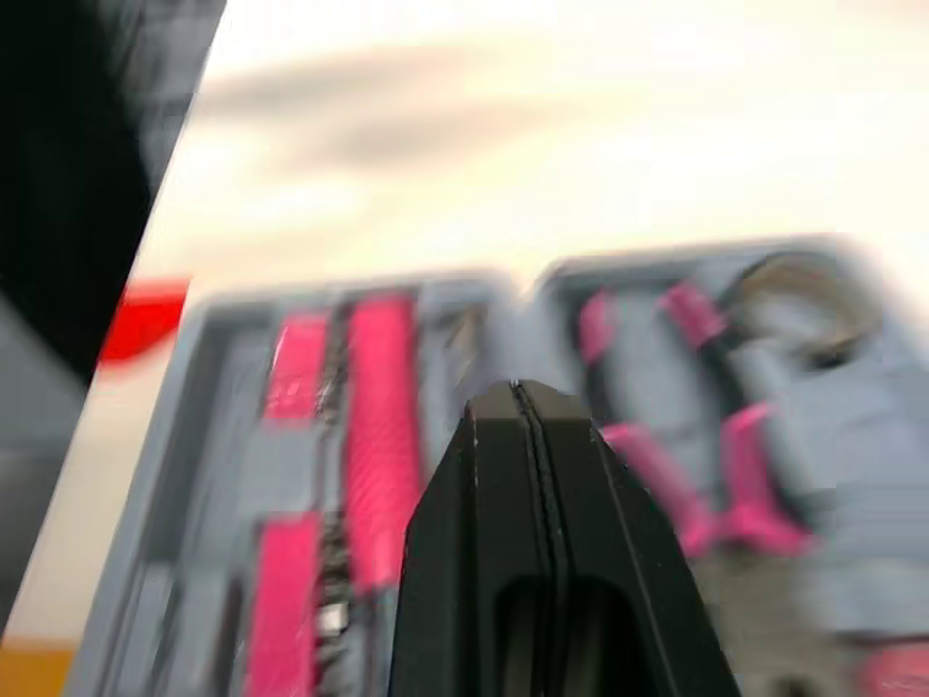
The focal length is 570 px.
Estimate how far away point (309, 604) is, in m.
0.143
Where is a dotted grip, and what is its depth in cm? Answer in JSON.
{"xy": [382, 442], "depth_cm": 17.1}
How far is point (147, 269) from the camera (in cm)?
27.5
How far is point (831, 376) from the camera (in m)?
0.185
